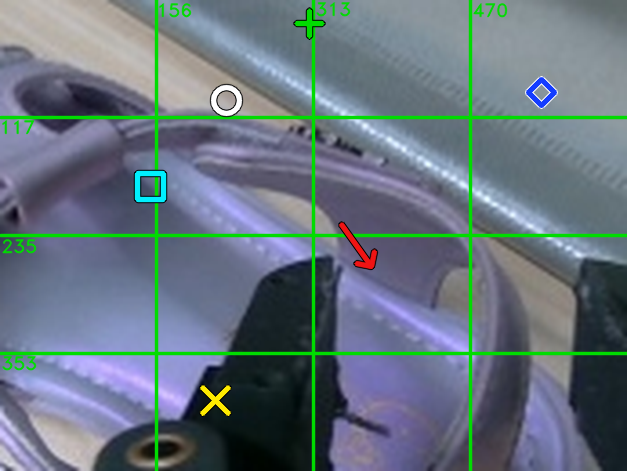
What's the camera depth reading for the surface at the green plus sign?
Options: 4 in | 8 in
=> 8 in
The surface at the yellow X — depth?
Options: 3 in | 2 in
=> 3 in
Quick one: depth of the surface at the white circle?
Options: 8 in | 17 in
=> 8 in
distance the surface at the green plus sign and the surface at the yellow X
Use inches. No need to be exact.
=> 6 in
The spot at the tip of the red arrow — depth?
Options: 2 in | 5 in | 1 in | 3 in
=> 5 in
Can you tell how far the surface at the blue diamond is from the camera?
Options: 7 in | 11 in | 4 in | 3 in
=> 7 in
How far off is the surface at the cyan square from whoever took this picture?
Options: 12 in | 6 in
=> 6 in
